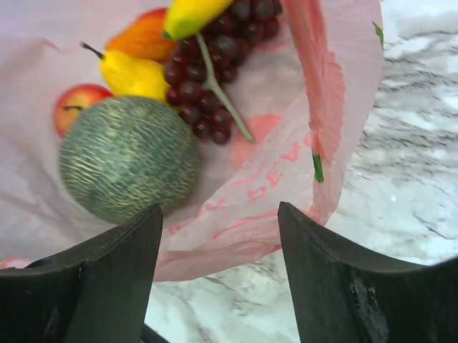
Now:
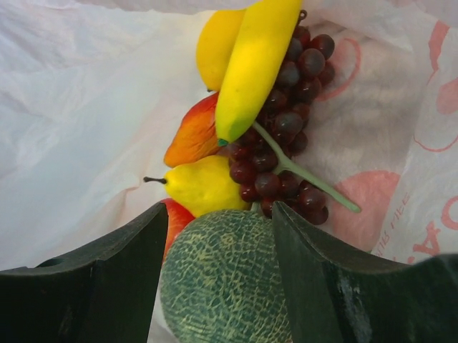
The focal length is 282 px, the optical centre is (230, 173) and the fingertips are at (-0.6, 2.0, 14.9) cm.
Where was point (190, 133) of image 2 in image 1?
[142, 31]
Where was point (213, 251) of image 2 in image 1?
[124, 114]
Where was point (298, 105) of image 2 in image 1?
[240, 39]
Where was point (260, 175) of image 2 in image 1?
[188, 81]
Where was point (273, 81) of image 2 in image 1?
[226, 3]
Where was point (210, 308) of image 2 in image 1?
[105, 153]
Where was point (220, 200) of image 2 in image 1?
[146, 95]
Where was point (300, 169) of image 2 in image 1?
[221, 93]
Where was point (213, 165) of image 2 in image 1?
[152, 66]
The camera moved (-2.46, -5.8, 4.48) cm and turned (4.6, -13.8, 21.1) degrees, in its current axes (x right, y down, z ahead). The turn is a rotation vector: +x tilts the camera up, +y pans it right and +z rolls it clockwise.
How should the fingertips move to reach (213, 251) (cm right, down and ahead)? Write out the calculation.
In image 1: (124, 114)
Lens distortion: small
Corrected for the turn = (124, 114) rotated by (-4.6, 13.8, -21.1) degrees = (187, 167)
Disparity in y = 167 - 251 = -84 px
Pixels from centre = 167 - 173 = -6 px
Depth = (focal length * move down - pixels from centre * move ahead) / disparity = (282 * (-5.8) - (-6) * 4.48) / (-84) = (-1635.6 - (-26.88)) / (-84) = -1608.72 / (-84) = 19.2 cm
Right of the camera = (x - centre x) * depth / focal length = (213 - 230) * 19.2 / 282 = -1.2 cm
Down from the camera = (y - centre y) * depth / focal length = (251 - 173) * 19.2 / 282 = 5.3 cm
From the fingertips = (right, down, depth) - fingertips = (-1.2, 5.3, 19.2) - (-0.6, 2.0, 14.9) = (-0.6, 3.3, 4.3) cm
Between the fingers? no
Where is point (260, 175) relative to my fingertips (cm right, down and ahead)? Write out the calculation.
In image 1: (188, 81)
Lens distortion: small
Corrected for the turn = (188, 81) rotated by (-4.6, 13.8, -21.1) degrees = (230, 115)
Disparity in y = 115 - 175 = -60 px
Pixels from centre = 115 - 173 = -58 px
Depth = (focal length * move down - pixels from centre * move ahead) / disparity = (282 * (-5.8) - (-58) * 4.48) / (-60) = (-1635.6 - (-259.84)) / (-60) = -1375.76 / (-60) = 22.9 cm
Right of the camera = (x - centre x) * depth / focal length = (260 - 230) * 22.9 / 282 = 2.4 cm
Down from the camera = (y - centre y) * depth / focal length = (175 - 173) * 22.9 / 282 = 0.2 cm
From the fingertips = (right, down, depth) - fingertips = (2.4, 0.2, 22.9) - (-0.6, 2.0, 14.9) = (3.0, -1.8, 8.0) cm
Between the fingers? no
